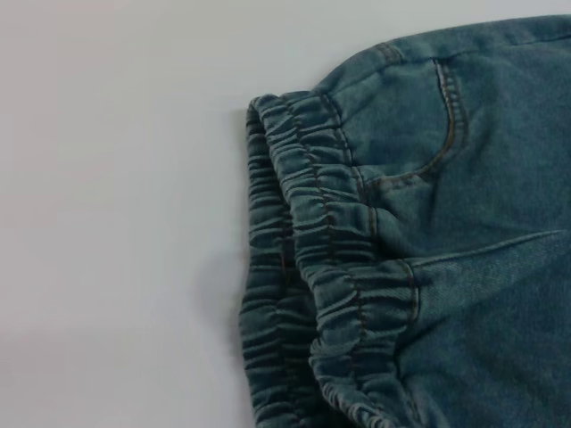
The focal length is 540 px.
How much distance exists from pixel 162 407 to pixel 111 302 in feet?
0.18

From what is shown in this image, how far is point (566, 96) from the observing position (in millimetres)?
334

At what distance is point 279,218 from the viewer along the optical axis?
0.28 m

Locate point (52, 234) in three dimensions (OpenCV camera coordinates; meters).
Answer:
(-0.114, 0.009, 0.275)

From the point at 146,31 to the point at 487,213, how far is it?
22.9cm

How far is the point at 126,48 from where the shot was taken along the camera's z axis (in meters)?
0.33

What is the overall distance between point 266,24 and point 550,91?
0.18 meters

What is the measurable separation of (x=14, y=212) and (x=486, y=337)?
0.24 metres

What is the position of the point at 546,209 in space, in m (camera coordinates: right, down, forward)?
(0.144, -0.004, 0.296)

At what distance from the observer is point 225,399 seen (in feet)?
0.80

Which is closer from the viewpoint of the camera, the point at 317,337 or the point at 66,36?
the point at 317,337

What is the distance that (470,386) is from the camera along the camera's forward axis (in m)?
0.25

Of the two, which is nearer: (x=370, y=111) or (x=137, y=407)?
(x=137, y=407)

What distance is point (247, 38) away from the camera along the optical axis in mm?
342

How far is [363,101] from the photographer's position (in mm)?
314

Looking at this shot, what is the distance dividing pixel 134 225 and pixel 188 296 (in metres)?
0.05

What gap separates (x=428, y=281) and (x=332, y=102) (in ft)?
0.39

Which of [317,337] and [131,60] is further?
[131,60]

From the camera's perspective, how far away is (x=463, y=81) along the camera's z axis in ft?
1.09

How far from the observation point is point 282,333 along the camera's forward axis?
0.25 metres

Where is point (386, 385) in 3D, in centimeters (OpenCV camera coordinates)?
(4.8, 7.6, 24.4)
